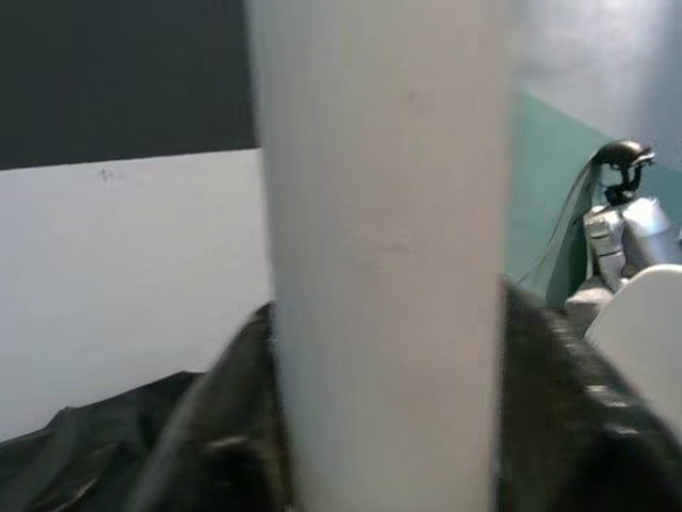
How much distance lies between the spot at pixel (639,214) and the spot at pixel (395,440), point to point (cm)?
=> They're about 129.5 cm apart.
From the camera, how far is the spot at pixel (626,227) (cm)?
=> That's 110.8 cm.
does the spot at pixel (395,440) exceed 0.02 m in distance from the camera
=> Yes.
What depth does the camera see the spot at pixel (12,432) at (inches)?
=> The depth is 20.4 in.
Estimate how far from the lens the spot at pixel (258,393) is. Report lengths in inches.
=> Around 2.4 in.
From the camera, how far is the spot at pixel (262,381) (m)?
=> Roughly 0.063 m from the viewpoint.
